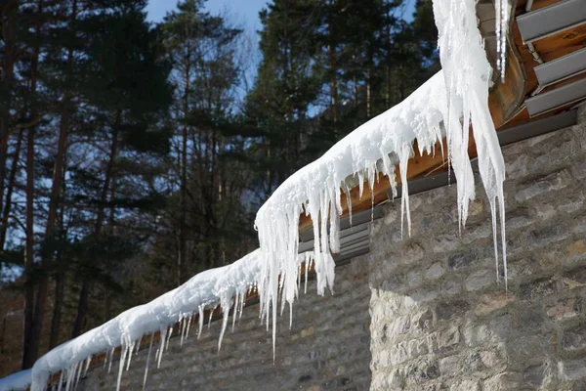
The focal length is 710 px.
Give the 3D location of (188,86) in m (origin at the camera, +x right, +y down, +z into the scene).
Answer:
(-2.03, -2.10, 13.78)

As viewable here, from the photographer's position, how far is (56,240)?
10516 millimetres

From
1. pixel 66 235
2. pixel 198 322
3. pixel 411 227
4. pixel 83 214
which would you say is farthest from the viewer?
pixel 83 214

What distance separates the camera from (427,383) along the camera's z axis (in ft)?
9.53

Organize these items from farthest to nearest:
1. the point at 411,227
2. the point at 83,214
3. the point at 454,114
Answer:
the point at 83,214, the point at 411,227, the point at 454,114

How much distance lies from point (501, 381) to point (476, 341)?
0.62ft

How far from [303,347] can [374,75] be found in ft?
30.1

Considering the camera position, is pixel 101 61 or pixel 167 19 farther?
pixel 167 19

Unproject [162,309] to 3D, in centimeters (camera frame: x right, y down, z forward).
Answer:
(-97, 85, 533)

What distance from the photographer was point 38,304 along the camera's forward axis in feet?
34.9

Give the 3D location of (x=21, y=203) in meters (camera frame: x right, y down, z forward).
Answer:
(-4.60, 0.14, 12.12)

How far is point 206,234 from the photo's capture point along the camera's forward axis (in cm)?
1294

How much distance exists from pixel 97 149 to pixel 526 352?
38.1 ft

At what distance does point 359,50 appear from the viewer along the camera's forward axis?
13656 mm

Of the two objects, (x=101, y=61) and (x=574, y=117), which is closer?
(x=574, y=117)

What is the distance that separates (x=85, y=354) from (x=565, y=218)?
4.53 metres

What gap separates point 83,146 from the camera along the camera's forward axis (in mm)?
13188

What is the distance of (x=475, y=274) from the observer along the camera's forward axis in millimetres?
2820

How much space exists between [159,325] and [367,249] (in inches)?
73.0

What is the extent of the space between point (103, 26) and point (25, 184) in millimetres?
3072

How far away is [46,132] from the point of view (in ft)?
39.8

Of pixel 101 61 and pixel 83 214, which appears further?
pixel 83 214

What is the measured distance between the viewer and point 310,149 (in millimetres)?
12383
